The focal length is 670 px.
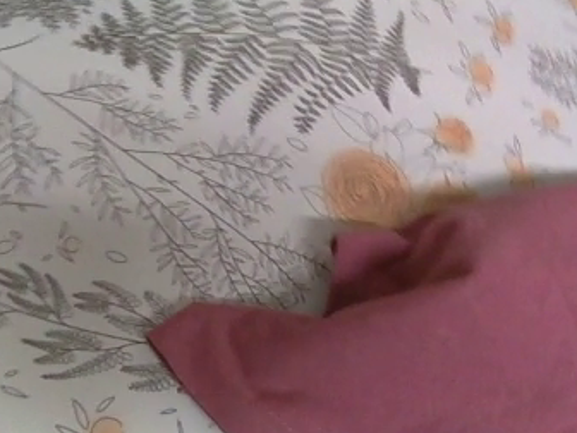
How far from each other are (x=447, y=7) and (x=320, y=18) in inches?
2.89

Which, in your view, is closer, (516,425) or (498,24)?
(516,425)

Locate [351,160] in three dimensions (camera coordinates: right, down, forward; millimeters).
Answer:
(27, -25, 291)

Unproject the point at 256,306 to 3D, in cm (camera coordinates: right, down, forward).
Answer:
(-1.2, 3.4, 25.5)

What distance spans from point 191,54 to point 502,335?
0.565 ft

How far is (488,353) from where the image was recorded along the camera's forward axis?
24.1 cm

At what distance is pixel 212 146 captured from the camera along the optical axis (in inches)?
10.87

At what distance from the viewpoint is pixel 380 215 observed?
28.5cm

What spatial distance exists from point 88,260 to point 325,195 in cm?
9.9

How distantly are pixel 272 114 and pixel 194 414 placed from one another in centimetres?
12.8

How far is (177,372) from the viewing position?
0.236 m

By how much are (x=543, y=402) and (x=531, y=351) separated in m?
0.022

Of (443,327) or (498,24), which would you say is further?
(498,24)

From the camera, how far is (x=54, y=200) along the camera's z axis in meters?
0.251

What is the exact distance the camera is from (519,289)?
245 millimetres

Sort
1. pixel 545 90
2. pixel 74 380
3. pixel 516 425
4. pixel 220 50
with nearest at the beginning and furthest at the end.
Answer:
pixel 74 380 → pixel 516 425 → pixel 220 50 → pixel 545 90

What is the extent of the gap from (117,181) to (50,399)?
83 millimetres

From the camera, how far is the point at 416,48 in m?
0.326

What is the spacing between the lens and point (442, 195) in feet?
0.974

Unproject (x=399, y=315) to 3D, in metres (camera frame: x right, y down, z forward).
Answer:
(0.039, 0.034, 0.235)

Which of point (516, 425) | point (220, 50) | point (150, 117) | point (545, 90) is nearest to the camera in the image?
point (516, 425)

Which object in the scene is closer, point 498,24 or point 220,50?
point 220,50

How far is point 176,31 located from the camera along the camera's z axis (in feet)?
0.962
